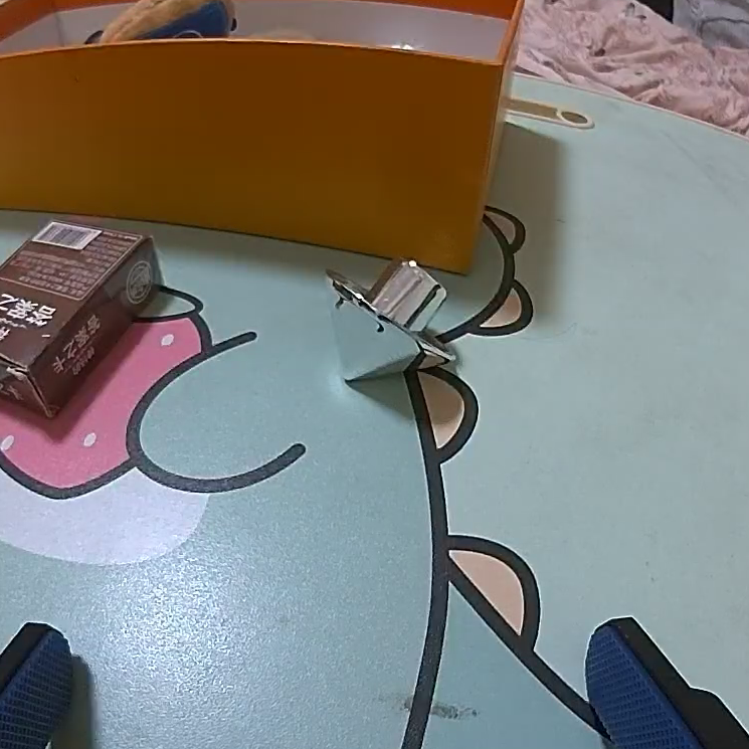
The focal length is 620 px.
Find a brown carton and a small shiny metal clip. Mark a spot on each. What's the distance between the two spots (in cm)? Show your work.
Brown carton: at (67, 294), depth ≈ 14.7 cm
Small shiny metal clip: at (380, 326), depth ≈ 13.9 cm
Gap in the image plane ≈ 8.0 cm
Depth gap = 14.7 - 13.9 = 0.8 cm
Distance = √(gap in the image plane² + depth gap²) = √(8.0² + 0.8²) = 8.0 cm
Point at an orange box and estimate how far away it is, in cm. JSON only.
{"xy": [358, 135], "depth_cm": 14.6}
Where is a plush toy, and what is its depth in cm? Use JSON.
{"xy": [196, 8], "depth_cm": 17.4}
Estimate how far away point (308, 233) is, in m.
0.179
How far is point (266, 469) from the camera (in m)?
0.139
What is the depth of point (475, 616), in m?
0.118
